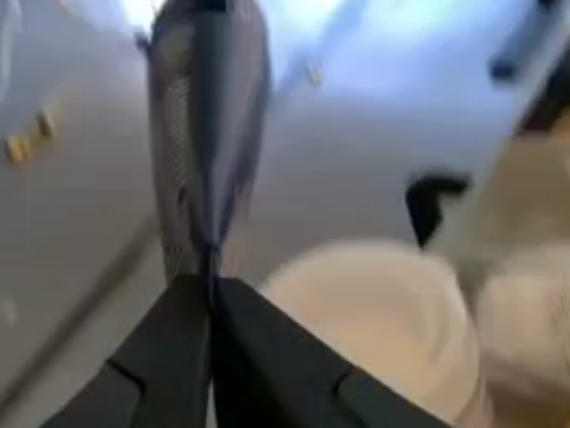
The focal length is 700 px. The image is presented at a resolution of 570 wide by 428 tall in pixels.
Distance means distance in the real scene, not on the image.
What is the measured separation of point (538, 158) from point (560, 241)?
0.065 meters

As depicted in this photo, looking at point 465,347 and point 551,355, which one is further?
point 551,355

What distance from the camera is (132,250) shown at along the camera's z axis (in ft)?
6.700

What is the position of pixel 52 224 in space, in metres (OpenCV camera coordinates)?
(-0.783, 0.038, 2.256)

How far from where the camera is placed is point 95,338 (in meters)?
1.822

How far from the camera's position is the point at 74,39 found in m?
3.338

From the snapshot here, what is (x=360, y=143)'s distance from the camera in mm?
2125

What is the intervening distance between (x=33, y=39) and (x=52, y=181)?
1.427 metres

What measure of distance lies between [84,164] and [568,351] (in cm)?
218.2

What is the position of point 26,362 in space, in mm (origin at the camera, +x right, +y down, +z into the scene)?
(-707, 411, 1832)

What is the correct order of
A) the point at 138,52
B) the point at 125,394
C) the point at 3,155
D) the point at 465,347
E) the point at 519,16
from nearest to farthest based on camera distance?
the point at 125,394 < the point at 465,347 < the point at 519,16 < the point at 3,155 < the point at 138,52

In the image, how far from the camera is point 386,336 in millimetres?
325

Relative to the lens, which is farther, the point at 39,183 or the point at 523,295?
the point at 39,183

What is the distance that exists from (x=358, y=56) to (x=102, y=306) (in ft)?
4.036

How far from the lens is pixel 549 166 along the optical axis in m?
0.574

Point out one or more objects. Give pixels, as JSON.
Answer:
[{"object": "black tube", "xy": [203, 115]}]

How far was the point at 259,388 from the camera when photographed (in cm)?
7.6

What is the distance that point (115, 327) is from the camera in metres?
1.828
